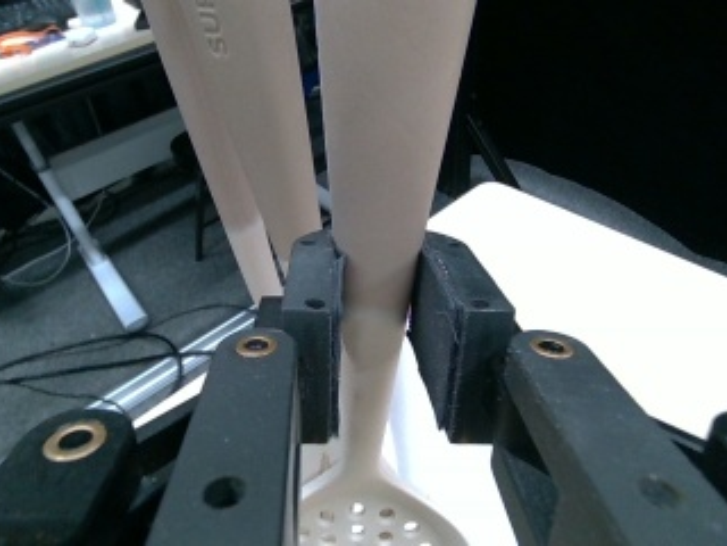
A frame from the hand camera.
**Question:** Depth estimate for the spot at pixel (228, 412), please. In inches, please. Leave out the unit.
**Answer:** 2.4

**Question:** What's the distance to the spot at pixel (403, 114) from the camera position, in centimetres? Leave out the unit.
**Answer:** 7.5

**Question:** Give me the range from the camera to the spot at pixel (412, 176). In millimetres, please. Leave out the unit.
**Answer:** 84

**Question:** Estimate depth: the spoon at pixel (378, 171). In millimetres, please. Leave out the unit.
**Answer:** 82

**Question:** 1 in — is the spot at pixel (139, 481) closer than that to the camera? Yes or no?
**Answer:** no

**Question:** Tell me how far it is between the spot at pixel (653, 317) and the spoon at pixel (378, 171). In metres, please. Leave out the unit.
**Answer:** 0.506

